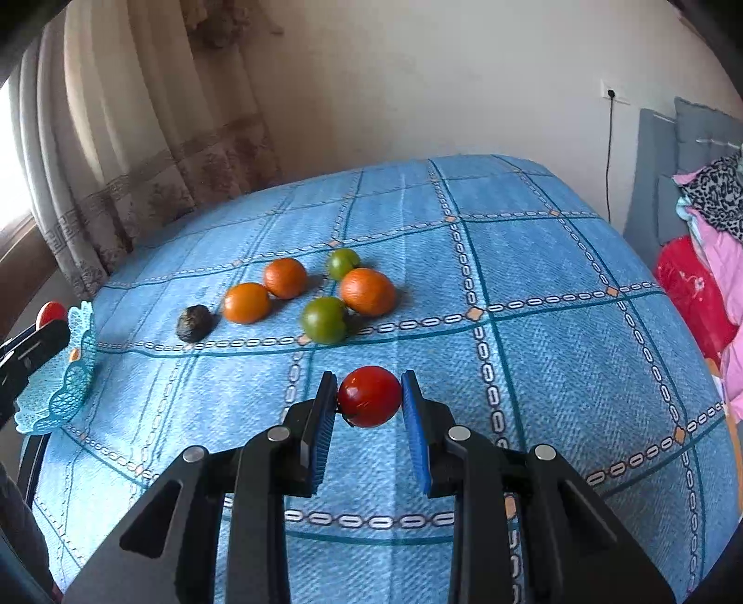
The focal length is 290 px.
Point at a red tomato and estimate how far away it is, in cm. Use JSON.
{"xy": [370, 395], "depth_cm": 11.0}
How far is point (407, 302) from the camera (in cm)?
21.3
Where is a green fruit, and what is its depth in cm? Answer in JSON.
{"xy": [323, 317], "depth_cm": 18.8}
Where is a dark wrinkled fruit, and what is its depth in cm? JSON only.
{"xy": [194, 321], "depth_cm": 22.8}
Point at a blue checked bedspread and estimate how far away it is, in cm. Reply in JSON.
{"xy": [527, 319], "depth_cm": 17.1}
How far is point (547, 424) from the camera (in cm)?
12.1
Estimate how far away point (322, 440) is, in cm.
8.6
